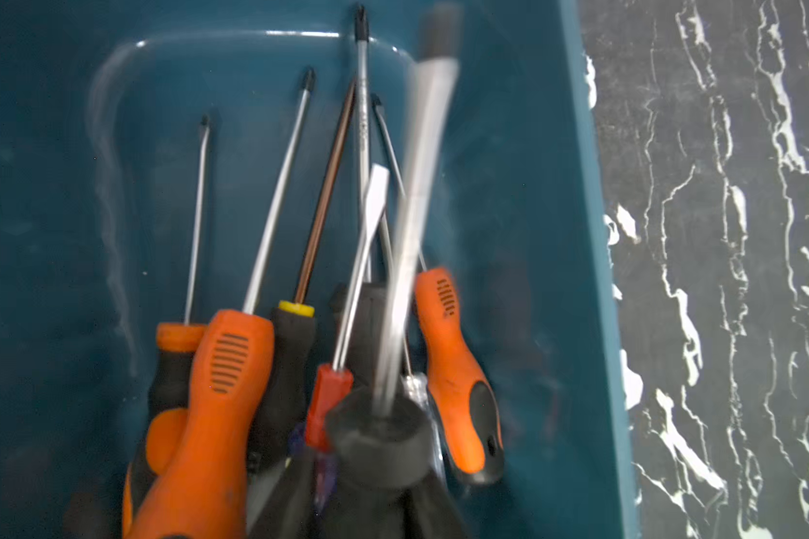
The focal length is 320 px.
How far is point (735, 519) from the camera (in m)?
0.194
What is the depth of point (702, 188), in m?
0.187
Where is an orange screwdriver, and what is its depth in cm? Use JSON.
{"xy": [460, 389], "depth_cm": 12.4}
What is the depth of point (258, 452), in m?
0.105
